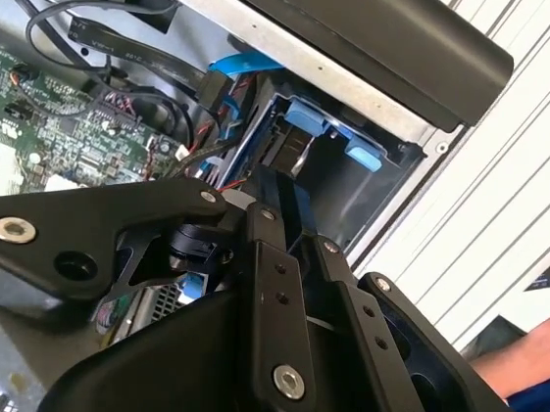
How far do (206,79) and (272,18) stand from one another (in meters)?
0.032

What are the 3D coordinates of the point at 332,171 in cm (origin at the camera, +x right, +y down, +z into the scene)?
(3.7, -2.2, 24.9)

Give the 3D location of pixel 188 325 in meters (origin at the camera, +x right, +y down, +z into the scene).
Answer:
(-0.017, 0.023, 0.075)

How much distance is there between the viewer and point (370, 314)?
97 millimetres

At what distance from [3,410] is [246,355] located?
1.319ft

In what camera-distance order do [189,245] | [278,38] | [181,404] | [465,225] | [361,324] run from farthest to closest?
[465,225] → [278,38] → [189,245] → [361,324] → [181,404]

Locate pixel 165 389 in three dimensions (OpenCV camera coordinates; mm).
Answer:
(-18, 30, 61)

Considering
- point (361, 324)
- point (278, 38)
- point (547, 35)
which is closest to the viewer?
point (361, 324)

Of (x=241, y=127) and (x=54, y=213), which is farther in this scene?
(x=241, y=127)

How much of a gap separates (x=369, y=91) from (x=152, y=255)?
10.0 centimetres

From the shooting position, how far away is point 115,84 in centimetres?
28.1

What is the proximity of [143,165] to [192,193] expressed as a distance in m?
0.218

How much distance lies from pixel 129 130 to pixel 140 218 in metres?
0.233

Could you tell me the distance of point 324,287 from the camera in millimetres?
109

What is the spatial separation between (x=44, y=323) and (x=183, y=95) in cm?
25.8

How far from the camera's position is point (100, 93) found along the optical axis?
28.5cm

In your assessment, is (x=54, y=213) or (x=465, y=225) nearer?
(x=54, y=213)

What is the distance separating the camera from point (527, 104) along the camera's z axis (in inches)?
12.82

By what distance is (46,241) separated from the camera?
6.9 cm

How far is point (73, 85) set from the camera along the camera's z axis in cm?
28.8

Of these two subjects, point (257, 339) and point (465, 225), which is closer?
point (257, 339)

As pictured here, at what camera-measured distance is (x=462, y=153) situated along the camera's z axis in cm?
34.4

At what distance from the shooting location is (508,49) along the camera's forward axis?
306 millimetres
